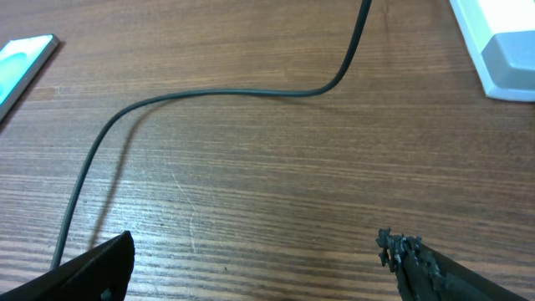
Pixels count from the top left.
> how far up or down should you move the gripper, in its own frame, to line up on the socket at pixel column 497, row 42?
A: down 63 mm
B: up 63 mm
B
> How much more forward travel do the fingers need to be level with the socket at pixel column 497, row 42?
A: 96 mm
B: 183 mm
A
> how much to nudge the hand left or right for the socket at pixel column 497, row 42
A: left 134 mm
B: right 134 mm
B
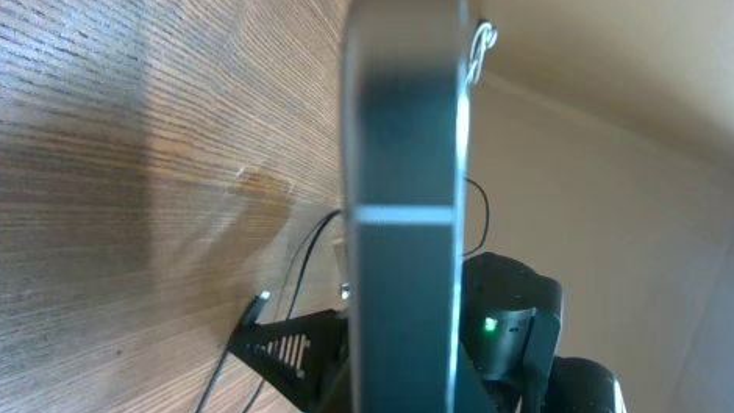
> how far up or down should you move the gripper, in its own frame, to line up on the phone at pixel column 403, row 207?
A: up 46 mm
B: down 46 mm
A
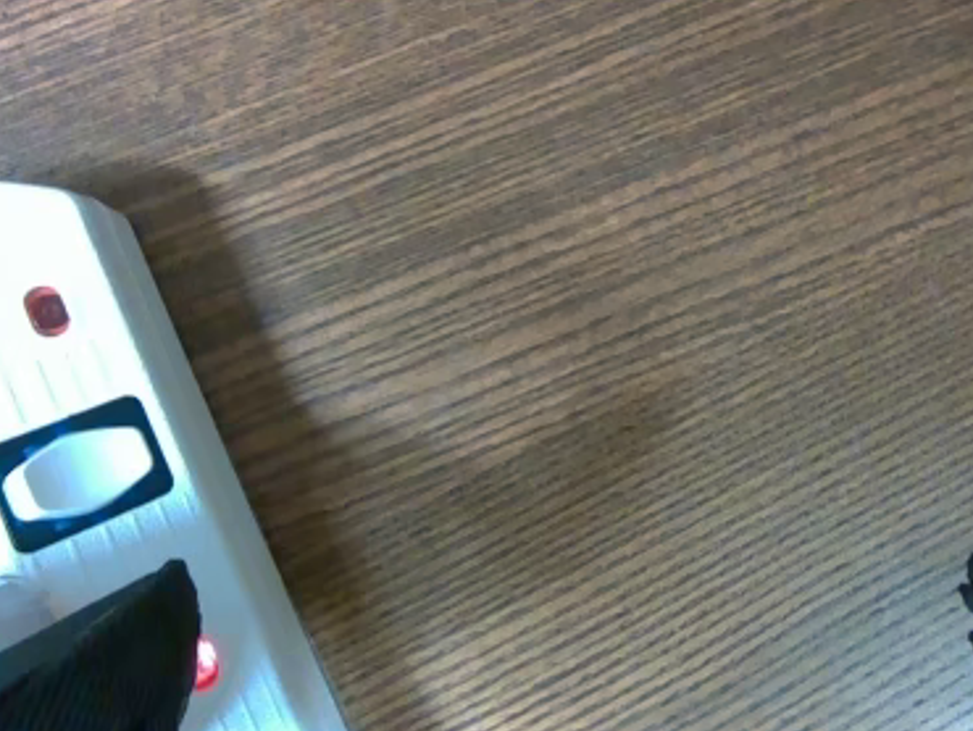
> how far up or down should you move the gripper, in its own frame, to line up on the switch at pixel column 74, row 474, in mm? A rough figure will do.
Up 1 mm
